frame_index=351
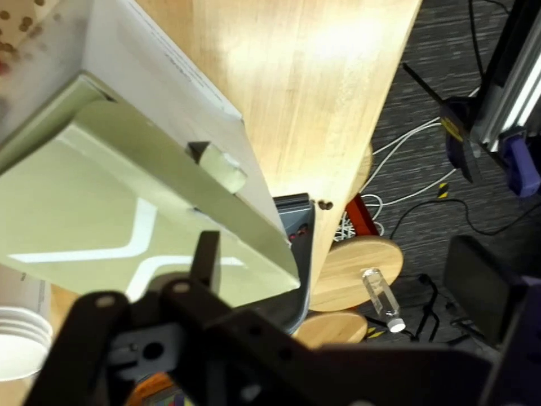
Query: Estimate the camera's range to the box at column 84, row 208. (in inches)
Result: ~7.2 in
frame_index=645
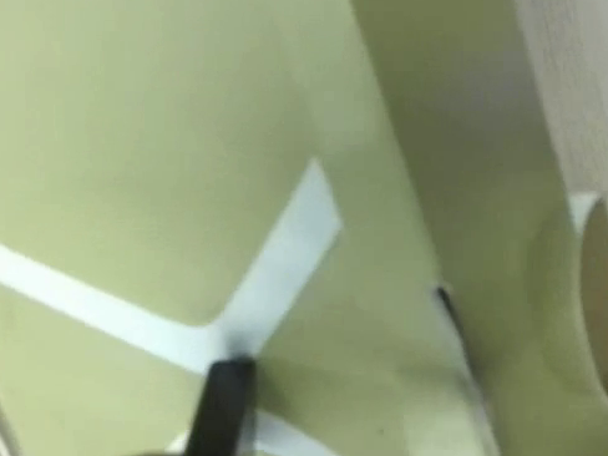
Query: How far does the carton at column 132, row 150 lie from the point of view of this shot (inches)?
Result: ~5.9 in
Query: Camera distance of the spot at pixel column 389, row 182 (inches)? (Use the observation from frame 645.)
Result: ~5.1 in
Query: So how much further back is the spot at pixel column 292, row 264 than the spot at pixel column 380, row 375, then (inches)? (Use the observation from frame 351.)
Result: ~6.1 in
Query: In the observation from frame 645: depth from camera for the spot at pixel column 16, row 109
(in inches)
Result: ~6.3 in
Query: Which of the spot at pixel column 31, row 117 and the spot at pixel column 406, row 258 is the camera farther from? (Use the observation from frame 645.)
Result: the spot at pixel column 31, row 117
